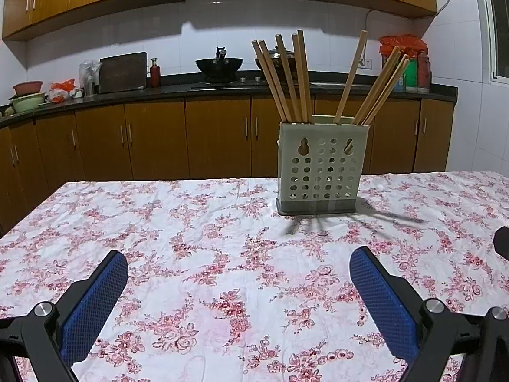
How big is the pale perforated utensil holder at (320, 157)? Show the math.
Real size ≈ 15.7 cm
Edge pixels: (321, 213), (324, 115)
Size in the image = √((324 - 321)² + (213 - 115)²) = 98 px
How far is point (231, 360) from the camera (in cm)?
18.0
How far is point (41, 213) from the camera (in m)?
0.401
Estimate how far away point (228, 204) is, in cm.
45.0
